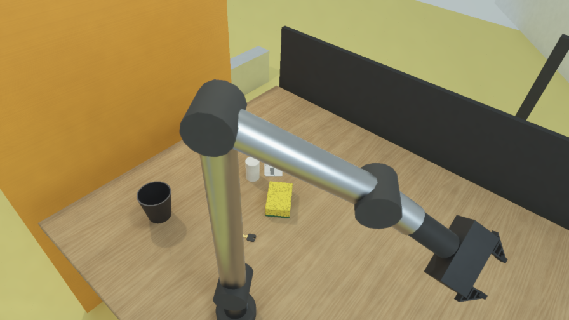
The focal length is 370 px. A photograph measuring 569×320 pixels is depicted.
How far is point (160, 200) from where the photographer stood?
0.997 meters

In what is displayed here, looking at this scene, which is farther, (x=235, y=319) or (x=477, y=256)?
(x=235, y=319)

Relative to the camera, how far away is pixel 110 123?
130.9 cm

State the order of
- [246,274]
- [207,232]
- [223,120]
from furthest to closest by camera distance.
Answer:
[207,232], [246,274], [223,120]

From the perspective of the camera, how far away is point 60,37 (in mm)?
1051

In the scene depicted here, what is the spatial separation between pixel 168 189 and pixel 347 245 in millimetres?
482

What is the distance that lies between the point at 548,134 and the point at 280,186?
712mm

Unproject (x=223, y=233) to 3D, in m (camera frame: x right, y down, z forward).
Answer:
(-0.093, 0.111, 0.561)

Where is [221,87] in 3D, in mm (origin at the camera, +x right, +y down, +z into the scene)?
(-74, -86, 437)

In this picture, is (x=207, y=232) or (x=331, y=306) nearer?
(x=331, y=306)

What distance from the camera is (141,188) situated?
94.5 cm

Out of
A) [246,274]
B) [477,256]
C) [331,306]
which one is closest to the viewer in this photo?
[477,256]

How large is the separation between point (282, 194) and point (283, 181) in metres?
0.088

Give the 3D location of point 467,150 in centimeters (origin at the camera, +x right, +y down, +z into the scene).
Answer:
(55.6, -3.0, 112.8)

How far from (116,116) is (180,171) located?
0.395 meters

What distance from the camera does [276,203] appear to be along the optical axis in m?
0.994

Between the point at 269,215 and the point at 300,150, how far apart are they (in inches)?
22.23

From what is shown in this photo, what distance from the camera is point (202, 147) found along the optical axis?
0.433 m

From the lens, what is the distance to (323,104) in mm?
1422

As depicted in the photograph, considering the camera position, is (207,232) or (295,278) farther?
(207,232)

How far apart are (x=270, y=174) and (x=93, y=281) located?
533 millimetres

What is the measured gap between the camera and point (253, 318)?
77.2cm

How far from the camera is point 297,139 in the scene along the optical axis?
46.8cm
